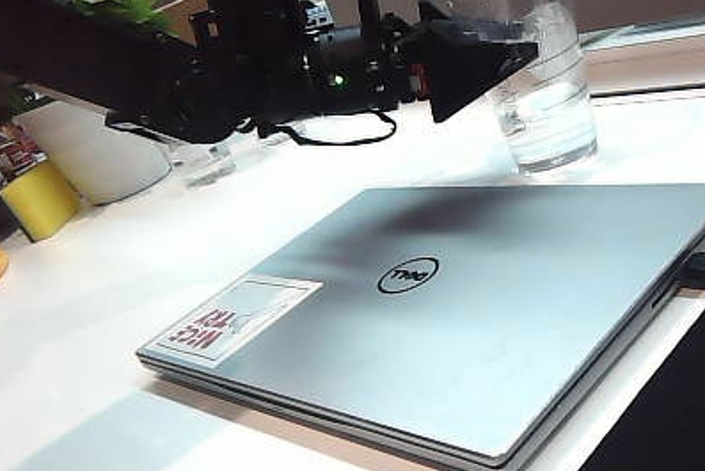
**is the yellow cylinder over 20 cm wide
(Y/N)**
N.

